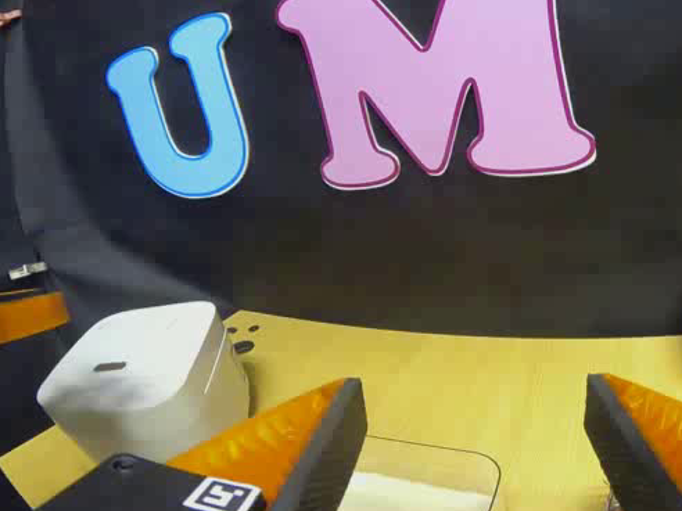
Compare the point at (387, 154) with the point at (283, 179): which one is closer to the camera? -> point at (387, 154)
Compare the point at (415, 396) with the point at (650, 216): which one is closer to the camera? -> point at (650, 216)
Compare the point at (164, 123) with the point at (566, 277): which one is closer to the camera? -> point at (566, 277)
depth of the point at (304, 169)
Answer in cm. Leave out the unit. -> 61.3
Compute the norm of the vector from the point at (164, 123) to the point at (387, 154). Answer in cm. Leave out the unit. -> 39.0
how far is the point at (650, 216) from the point at (415, 396) in real life
Answer in cm. Leave out the unit. -> 42.9
